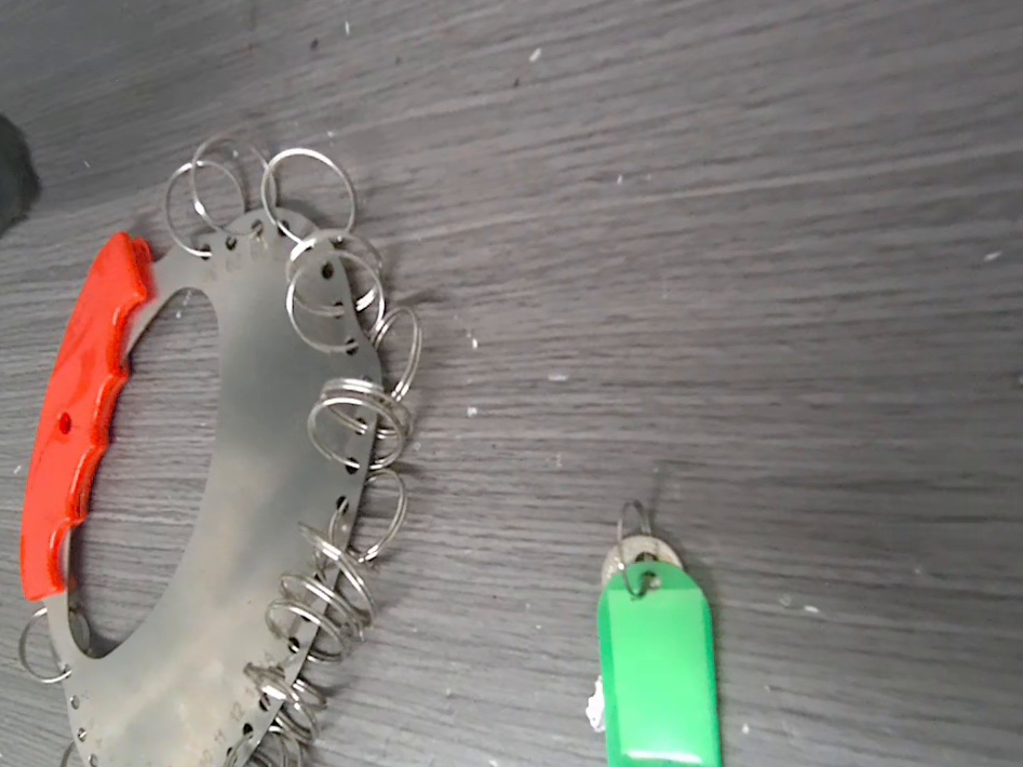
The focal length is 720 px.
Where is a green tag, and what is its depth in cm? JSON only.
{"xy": [654, 616], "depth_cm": 14.3}
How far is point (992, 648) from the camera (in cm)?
11.9
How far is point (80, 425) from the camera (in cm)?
22.8
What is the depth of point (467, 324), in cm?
16.6
